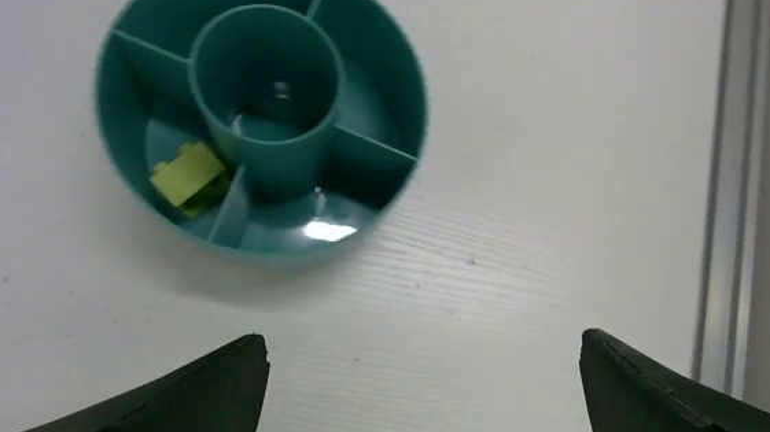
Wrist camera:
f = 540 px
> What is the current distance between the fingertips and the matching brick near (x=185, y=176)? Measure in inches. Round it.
7
